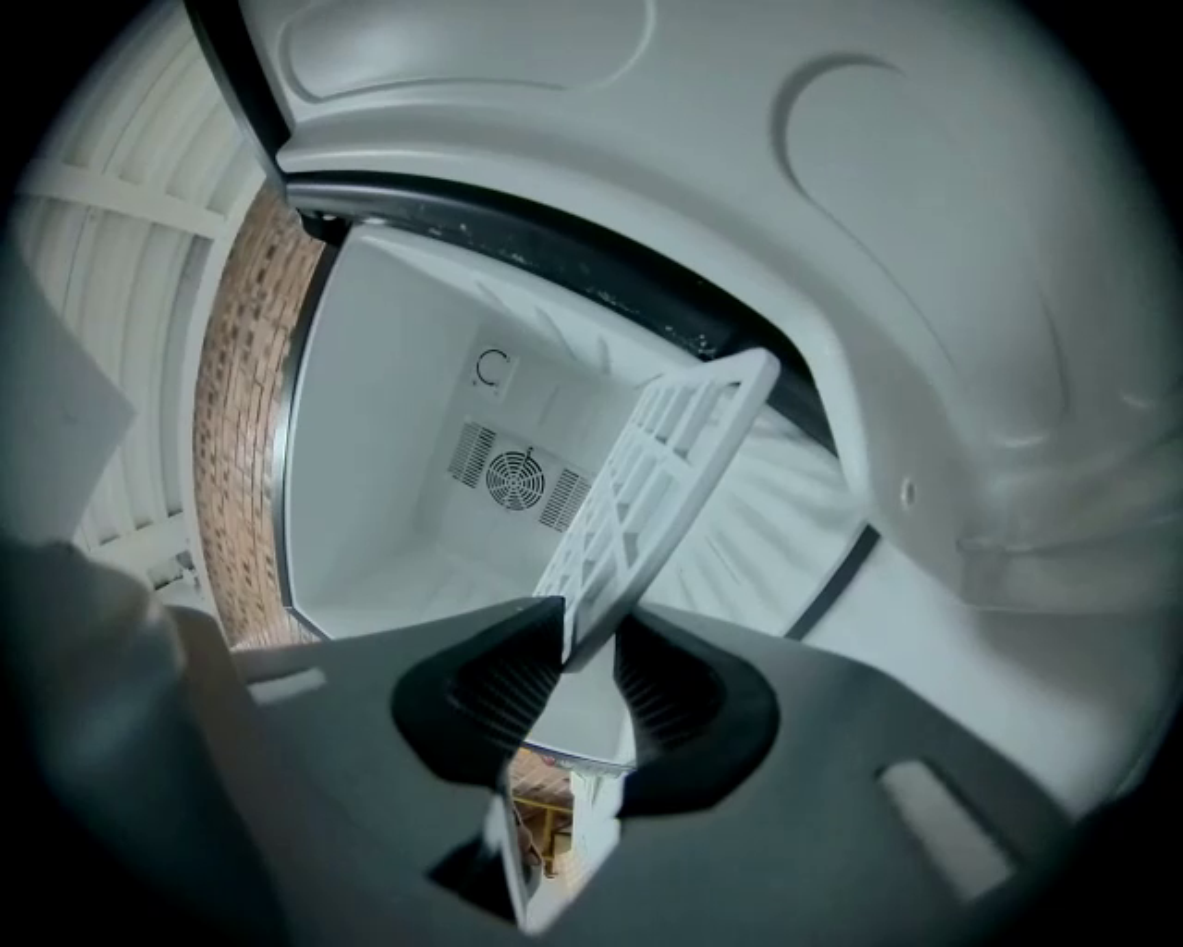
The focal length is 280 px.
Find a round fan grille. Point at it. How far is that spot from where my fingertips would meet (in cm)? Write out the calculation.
Where the fingertips would meet: at (574, 596), depth: about 10.7 cm
Round fan grille: at (514, 472), depth: about 36.6 cm
Forward = object depth - fingertip depth = 36.6 - 10.7 = 25.9 cm
Right of the fingertips: about -9.6 cm
Down from the fingertips: about -4.3 cm
Straight-line distance = sqrt(forward^2 + right^2 + down^2) = sqrt(25.9^2 + (-9.6)^2 + (-4.3)^2) = 28.0 cm
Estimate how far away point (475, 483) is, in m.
0.373
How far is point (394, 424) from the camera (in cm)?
26.6
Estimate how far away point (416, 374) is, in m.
0.263
